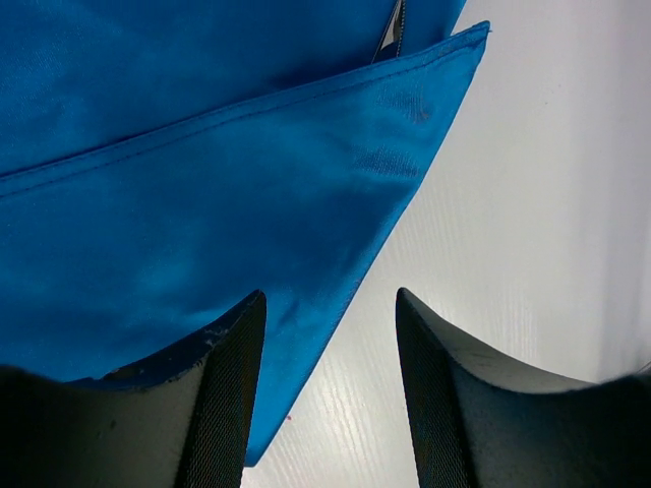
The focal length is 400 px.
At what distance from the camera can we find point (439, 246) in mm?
226

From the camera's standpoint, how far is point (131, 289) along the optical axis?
15.6cm

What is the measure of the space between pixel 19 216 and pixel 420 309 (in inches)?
5.35

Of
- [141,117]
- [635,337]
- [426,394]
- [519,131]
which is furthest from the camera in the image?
[635,337]

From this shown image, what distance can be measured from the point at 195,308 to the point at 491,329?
0.658ft

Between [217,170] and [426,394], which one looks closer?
[426,394]

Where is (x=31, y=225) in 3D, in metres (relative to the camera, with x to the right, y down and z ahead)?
(-0.102, -0.008, 0.135)

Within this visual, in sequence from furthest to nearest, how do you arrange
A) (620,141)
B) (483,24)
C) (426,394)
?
(620,141) > (483,24) > (426,394)

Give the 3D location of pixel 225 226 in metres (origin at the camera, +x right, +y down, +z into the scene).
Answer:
(-0.043, -0.009, 0.165)

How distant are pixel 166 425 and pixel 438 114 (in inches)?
7.17

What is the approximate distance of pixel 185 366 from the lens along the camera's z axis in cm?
7.9

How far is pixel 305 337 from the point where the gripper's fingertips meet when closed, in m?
0.061

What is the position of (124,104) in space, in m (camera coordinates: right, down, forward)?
(-0.070, -0.050, 0.136)

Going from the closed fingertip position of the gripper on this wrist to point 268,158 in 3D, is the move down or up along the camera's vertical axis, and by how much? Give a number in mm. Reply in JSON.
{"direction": "up", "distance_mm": 56}

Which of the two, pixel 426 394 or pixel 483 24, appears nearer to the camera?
pixel 426 394

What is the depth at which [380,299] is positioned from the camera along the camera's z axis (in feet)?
0.717

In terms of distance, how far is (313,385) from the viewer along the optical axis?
216 mm

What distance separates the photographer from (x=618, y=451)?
0.119 ft

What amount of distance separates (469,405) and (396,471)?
24.6cm

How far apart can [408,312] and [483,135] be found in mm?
139

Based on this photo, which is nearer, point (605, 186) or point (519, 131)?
point (519, 131)

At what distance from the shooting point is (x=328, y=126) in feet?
0.560

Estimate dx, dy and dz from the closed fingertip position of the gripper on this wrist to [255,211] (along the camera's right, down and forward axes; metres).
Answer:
(-0.029, -0.034, 0.020)

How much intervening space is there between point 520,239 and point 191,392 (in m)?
0.239

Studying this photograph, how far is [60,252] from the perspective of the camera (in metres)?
0.142

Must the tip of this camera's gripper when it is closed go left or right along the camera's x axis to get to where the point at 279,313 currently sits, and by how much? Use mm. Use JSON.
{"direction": "left", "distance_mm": 22}

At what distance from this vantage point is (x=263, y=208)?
170mm
